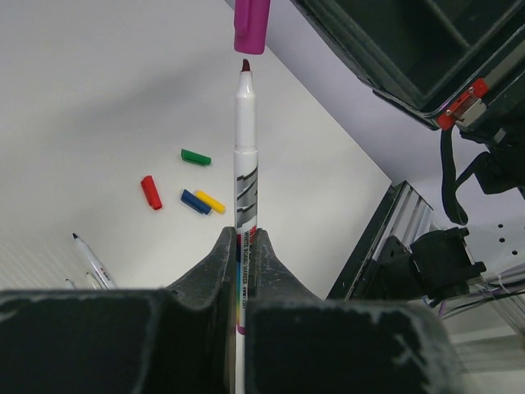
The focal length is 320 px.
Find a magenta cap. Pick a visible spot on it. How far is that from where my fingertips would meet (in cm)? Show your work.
Where the fingertips would meet: pixel (264, 239), depth ≈ 14.9 cm
Magenta cap: pixel (250, 20), depth ≈ 10.3 cm
Ahead = object depth - fingertip depth = 10.3 - 14.9 = -4.6 cm
Right of the fingertips ≈ -0.5 cm
Down from the fingertips ≈ -7.7 cm
Distance = √(ahead² + right² + down²) = √((-4.6)² + (-0.5)² + (-7.7)²) = 9.0 cm
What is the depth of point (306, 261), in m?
0.461
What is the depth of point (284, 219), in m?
0.476
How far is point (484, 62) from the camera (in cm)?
10.8
